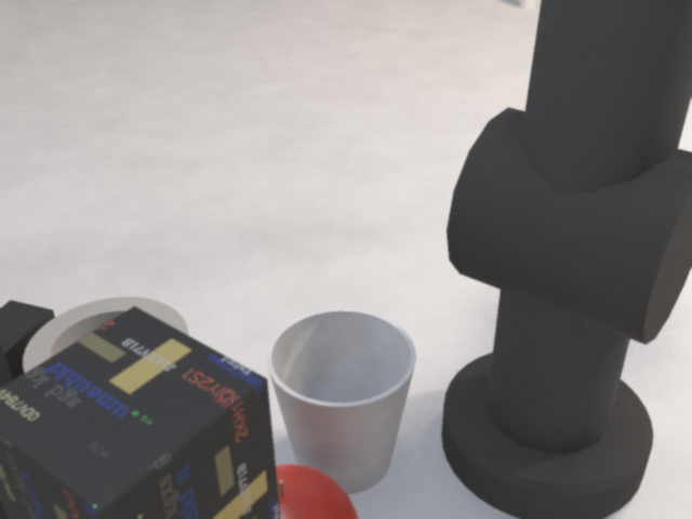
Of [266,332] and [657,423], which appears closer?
[657,423]

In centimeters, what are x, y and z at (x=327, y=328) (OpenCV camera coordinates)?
(-1.2, 4.4, 49.7)

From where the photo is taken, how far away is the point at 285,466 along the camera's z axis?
41.2 centimetres

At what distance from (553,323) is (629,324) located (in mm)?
47

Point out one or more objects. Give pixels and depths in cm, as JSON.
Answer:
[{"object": "cup", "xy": [343, 373], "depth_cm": 51.2}]

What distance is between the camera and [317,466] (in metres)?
0.466

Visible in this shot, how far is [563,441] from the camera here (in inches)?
17.94

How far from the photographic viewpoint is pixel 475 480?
0.468 meters

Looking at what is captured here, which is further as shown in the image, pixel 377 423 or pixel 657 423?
pixel 657 423

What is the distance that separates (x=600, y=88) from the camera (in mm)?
342

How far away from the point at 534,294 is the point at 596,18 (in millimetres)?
143

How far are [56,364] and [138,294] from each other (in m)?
0.410

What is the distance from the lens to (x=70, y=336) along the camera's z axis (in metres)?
0.553

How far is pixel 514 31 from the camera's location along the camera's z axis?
4.150 feet

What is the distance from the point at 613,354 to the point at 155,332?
0.266m

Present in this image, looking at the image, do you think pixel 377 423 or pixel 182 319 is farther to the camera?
pixel 182 319

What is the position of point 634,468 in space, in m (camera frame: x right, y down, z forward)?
(0.170, 0.124, 0.453)

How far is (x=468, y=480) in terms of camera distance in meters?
0.474
